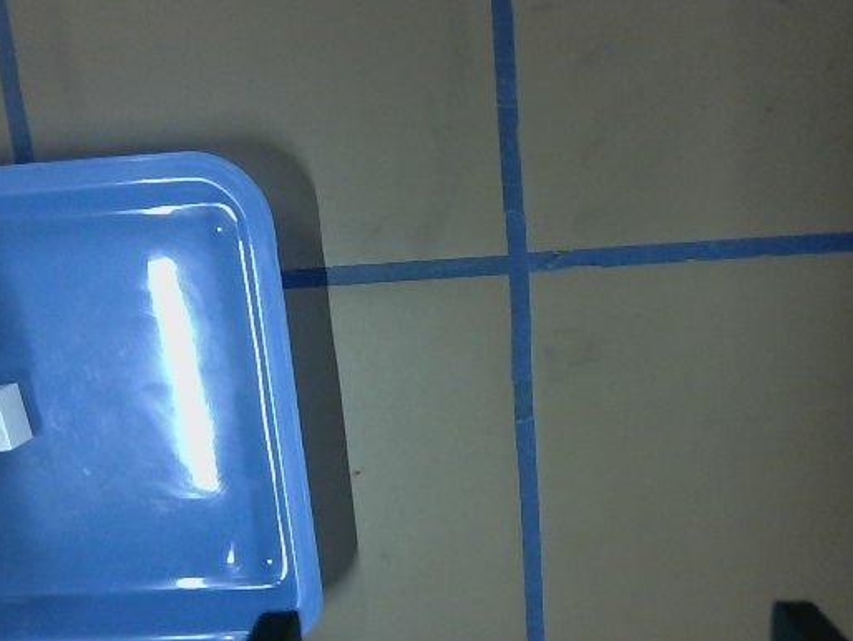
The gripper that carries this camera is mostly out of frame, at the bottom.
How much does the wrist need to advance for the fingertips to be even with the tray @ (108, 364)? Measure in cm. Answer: About 25.6 cm along the axis.
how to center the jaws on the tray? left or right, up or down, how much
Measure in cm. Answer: 20.9 cm to the left and 1.9 cm up.
